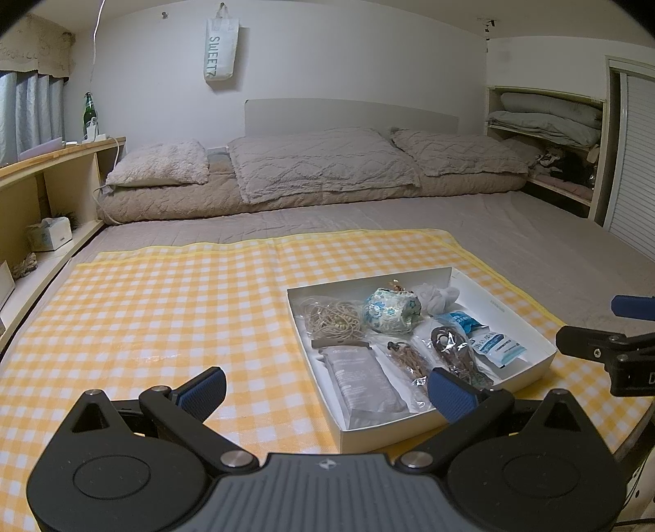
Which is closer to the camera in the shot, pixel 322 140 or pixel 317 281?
pixel 317 281

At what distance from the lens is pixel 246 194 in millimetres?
955

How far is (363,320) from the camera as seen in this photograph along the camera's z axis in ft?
1.457

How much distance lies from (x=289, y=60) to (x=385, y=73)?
0.485 metres

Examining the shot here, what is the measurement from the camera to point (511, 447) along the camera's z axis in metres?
0.057

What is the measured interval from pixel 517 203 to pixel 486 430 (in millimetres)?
1429

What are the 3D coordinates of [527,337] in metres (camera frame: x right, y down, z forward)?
(0.295, 0.056, 0.375)

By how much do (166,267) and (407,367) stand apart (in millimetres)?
549

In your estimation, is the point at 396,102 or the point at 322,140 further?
the point at 396,102

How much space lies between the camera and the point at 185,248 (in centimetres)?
70.1

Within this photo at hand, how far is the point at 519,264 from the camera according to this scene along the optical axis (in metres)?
0.674

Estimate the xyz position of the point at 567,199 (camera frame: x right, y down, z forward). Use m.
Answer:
(1.228, -0.504, 1.136)

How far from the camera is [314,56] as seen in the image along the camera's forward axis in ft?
3.504

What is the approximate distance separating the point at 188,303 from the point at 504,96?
1936 millimetres

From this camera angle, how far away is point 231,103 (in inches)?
43.00

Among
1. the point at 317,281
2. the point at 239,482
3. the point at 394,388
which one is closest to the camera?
the point at 239,482

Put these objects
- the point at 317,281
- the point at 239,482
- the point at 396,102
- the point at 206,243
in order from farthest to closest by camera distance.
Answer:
the point at 396,102
the point at 206,243
the point at 317,281
the point at 239,482

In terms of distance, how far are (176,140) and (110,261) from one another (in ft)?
2.026

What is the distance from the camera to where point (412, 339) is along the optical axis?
431 millimetres

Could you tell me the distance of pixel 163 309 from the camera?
0.485 m

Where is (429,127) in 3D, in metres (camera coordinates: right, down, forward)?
(0.558, -0.933, 1.410)

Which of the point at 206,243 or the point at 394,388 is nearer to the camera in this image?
the point at 394,388

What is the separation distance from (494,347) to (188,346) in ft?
1.427
